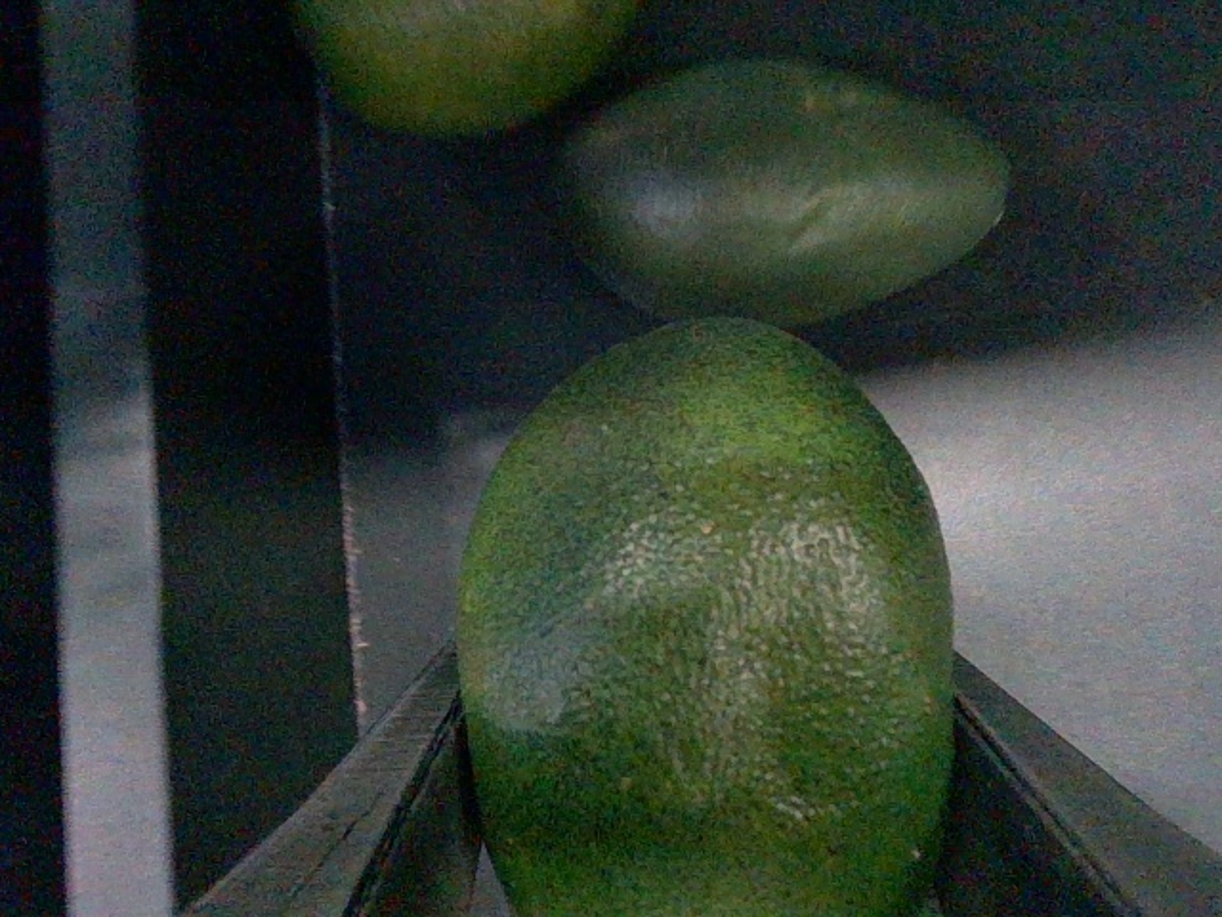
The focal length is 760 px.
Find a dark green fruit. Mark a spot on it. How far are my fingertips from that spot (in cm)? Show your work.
Where the fingertips would meet: at (671, 638), depth ≈ 10.0 cm
Dark green fruit: at (440, 67), depth ≈ 16.4 cm
Forward = object depth − fingertip depth = 16.4 − 10.0 = 6.4 cm
Right of the fingertips ≈ -4.5 cm
Down from the fingertips ≈ -11.0 cm
Distance = √(forward² + right² + down²) = √(6.4² + (-4.5)² + (-11.0)²) = 13.5 cm
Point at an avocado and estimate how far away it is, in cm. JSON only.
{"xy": [707, 650], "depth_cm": 6.7}
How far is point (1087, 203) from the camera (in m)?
0.18
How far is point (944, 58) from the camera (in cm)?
18.6
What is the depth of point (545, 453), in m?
0.08
